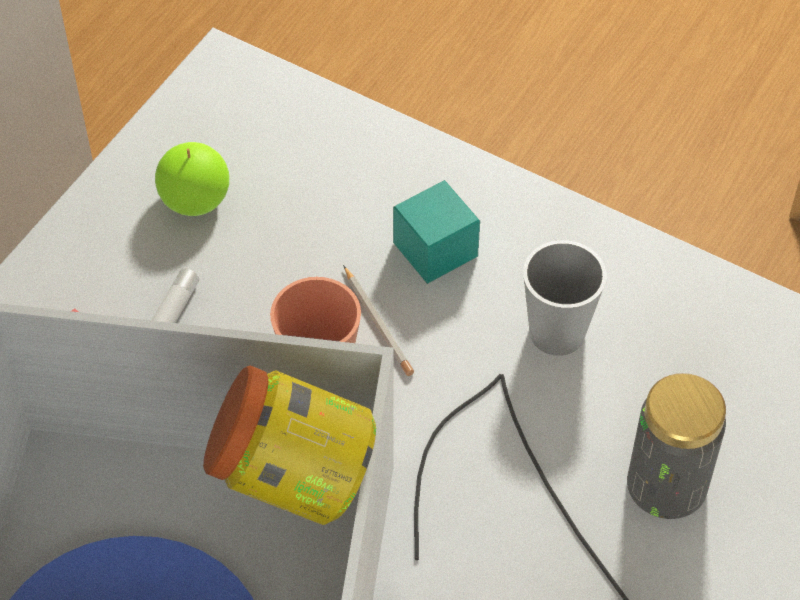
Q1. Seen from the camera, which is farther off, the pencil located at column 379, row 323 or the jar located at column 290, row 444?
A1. the pencil

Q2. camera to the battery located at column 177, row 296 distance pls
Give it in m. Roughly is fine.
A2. 1.5 metres

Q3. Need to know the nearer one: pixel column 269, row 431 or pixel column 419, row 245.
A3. pixel column 269, row 431

